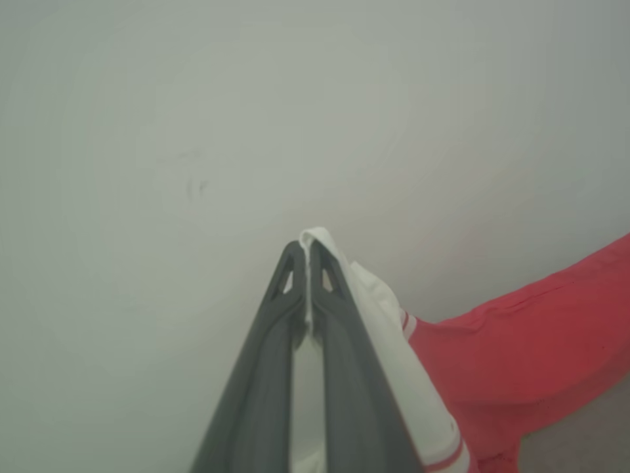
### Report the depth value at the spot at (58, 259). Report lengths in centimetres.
31.2

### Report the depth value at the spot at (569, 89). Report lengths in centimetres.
37.3

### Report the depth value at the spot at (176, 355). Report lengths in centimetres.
38.5

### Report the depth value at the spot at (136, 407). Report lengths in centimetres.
40.1

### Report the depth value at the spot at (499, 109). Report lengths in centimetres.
36.1

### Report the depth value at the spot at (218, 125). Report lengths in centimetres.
30.0

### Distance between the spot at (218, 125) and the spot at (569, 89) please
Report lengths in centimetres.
42.1

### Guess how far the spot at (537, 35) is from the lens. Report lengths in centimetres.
33.8

